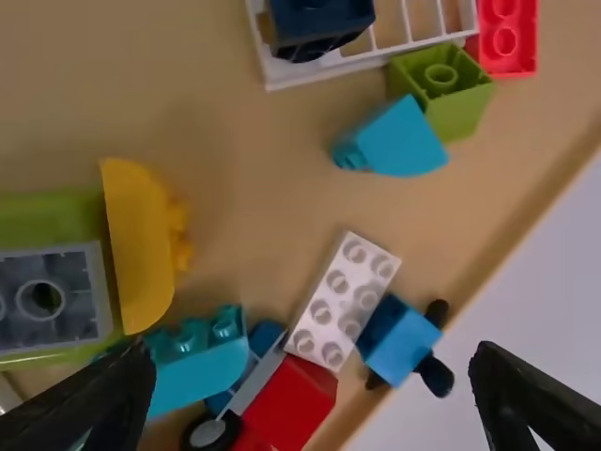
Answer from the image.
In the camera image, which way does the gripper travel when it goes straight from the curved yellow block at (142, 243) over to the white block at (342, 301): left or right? right
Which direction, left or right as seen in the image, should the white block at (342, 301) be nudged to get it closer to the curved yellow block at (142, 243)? left
